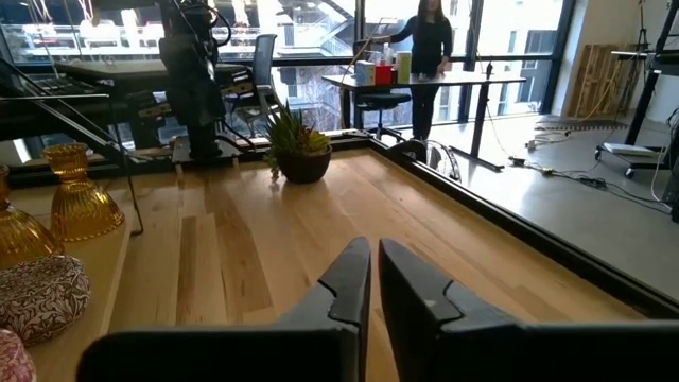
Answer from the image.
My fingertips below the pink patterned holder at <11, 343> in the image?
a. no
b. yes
a

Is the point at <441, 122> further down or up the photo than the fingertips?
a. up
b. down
a

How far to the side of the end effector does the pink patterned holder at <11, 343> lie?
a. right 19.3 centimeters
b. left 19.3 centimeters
b

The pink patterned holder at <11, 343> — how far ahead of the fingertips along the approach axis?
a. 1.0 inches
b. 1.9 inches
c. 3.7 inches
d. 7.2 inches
b

